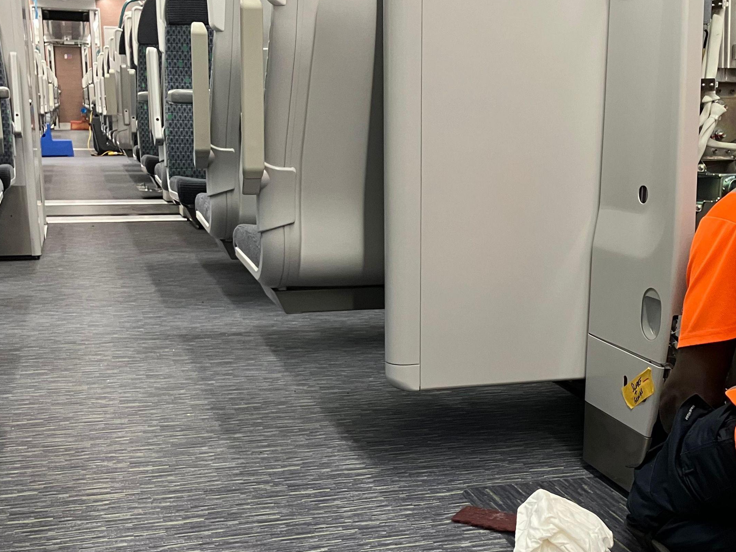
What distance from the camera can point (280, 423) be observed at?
2596 mm

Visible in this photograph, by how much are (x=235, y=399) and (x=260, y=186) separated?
698 mm

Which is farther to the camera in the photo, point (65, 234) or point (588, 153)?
point (65, 234)

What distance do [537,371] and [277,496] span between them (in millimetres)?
690

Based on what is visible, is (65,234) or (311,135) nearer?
(311,135)

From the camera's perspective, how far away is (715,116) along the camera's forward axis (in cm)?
218

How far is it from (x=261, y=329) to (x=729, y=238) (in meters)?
2.48

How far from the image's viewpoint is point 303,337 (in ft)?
12.0

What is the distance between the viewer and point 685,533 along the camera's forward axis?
1.62m

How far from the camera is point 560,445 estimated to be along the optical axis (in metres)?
2.36

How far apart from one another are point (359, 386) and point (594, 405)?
39.2 inches

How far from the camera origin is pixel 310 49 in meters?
2.41

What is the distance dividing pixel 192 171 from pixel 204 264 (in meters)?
0.61

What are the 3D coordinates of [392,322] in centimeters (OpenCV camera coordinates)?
(6, 11, 206)

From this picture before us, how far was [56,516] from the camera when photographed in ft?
6.55

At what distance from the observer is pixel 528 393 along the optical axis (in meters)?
2.83

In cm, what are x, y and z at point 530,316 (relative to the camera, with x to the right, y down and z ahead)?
(40, 10, 212)

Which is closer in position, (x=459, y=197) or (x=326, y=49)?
(x=459, y=197)

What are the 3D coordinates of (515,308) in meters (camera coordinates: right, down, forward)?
(0.36, 0.08, 2.11)

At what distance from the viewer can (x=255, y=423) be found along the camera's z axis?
2.61m

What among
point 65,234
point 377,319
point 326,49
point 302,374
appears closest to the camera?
point 326,49

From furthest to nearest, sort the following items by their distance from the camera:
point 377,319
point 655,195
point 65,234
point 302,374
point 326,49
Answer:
point 65,234 → point 377,319 → point 302,374 → point 326,49 → point 655,195

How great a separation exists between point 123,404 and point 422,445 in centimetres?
99
